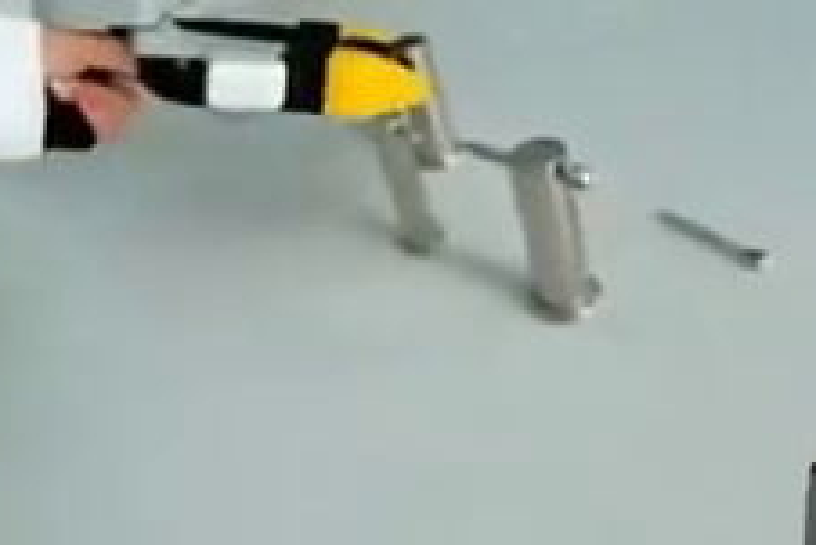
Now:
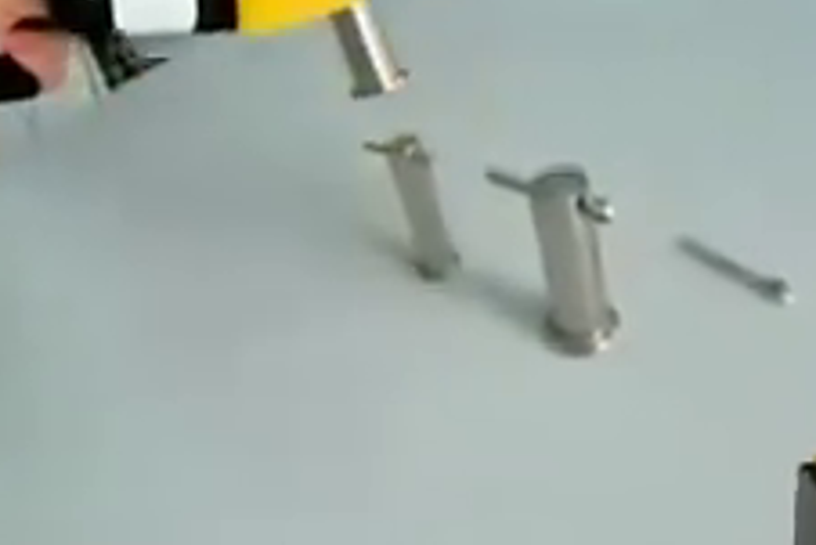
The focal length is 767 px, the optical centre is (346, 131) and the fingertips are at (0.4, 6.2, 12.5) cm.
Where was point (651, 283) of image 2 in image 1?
[632, 253]
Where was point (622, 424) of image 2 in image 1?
[606, 398]
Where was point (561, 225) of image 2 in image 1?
[541, 196]
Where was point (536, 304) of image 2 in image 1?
[519, 277]
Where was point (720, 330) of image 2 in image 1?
[700, 300]
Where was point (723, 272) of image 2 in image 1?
[703, 242]
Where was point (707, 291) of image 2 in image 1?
[687, 261]
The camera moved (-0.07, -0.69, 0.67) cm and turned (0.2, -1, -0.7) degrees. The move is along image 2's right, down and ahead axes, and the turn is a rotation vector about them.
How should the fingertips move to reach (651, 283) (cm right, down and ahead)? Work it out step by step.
In image 1: (632, 253)
Lens distortion: too large to triangulate
Depth by eye ≈ 26.7 cm
Right of the camera ≈ 11.4 cm
Down from the camera ≈ 5.7 cm
From the fingertips = (right, down, depth) − fingertips = (11.4, 5.7, 26.7) − (0.4, 6.2, 12.5) = (11.0, -0.5, 14.2) cm
Between the fingers? no
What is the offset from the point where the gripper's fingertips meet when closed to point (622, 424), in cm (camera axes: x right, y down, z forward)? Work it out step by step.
In image 1: (606, 398)
Lens distortion: too large to triangulate
Depth by eye ≈ 21.7 cm
Right of the camera ≈ 8.7 cm
Down from the camera ≈ 9.2 cm
From the fingertips = (right, down, depth) − fingertips = (8.7, 9.2, 21.7) − (0.4, 6.2, 12.5) = (8.3, 3.0, 9.2) cm
Between the fingers? no
